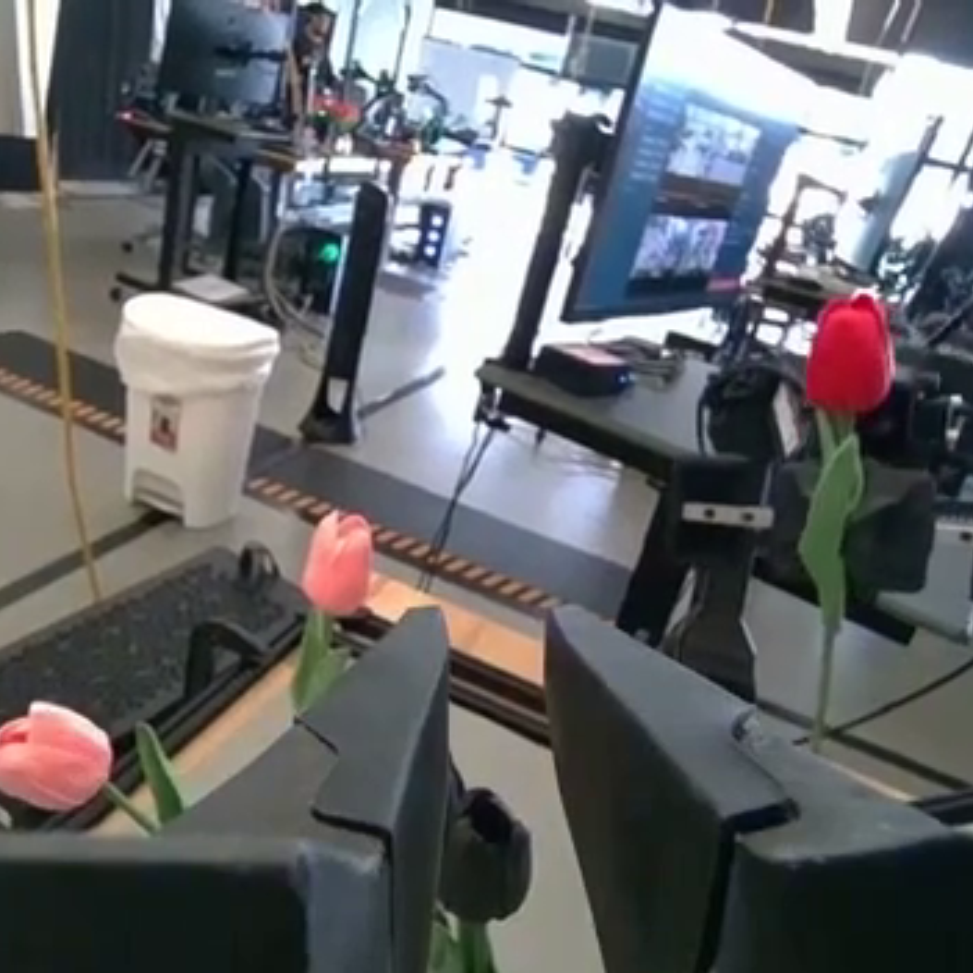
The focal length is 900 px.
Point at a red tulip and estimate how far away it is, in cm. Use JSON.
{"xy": [855, 347], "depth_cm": 35.3}
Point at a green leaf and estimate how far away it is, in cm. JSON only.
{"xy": [159, 766], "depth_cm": 38.6}
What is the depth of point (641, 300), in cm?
143.3
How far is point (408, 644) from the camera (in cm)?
9.3
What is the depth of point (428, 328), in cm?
519.9
